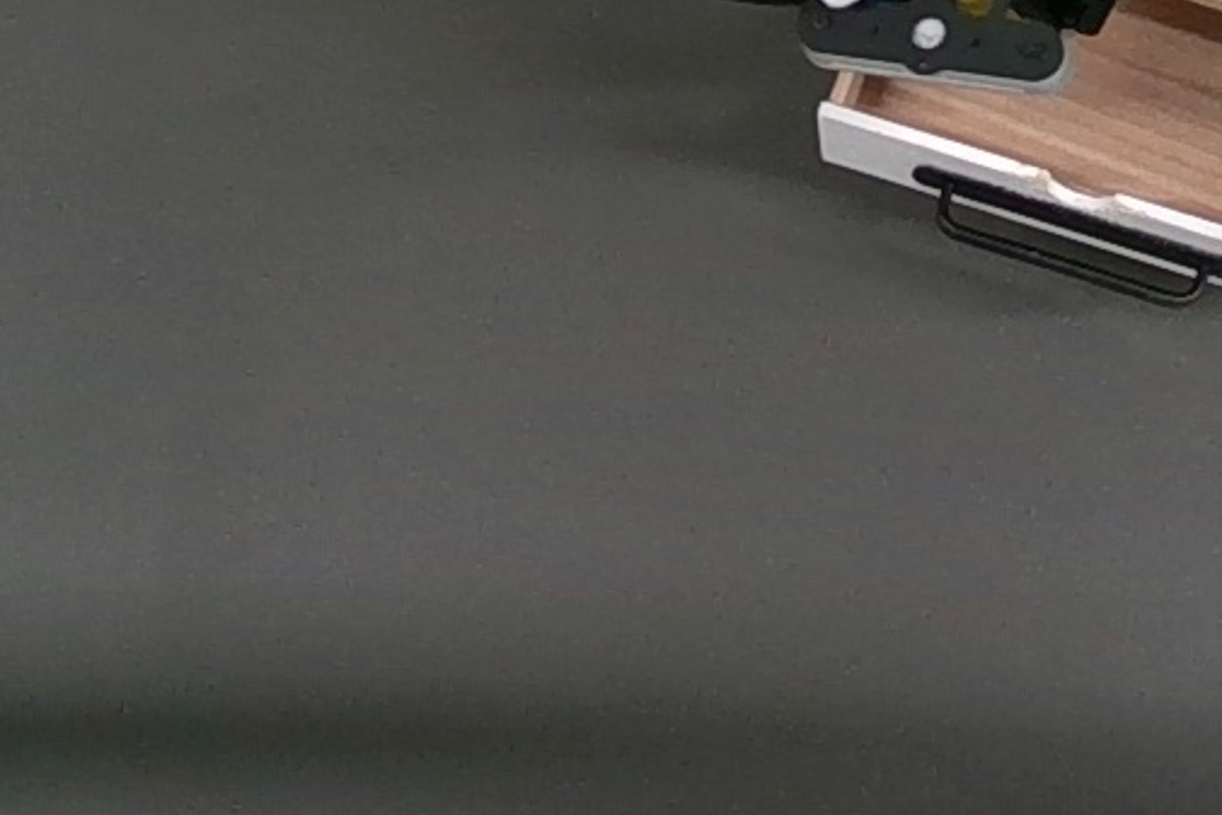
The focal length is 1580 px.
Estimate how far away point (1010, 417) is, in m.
1.060
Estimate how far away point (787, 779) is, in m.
0.985
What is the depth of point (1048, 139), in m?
0.991
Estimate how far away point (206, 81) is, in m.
1.171
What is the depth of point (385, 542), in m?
1.045
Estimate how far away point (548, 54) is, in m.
1.168
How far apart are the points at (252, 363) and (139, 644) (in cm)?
19.6
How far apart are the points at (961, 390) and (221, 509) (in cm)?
50.4
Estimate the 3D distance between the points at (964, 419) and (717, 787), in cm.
28.4
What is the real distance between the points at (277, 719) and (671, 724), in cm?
25.2
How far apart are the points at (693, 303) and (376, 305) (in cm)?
22.2
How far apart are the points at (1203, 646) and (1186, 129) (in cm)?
32.8
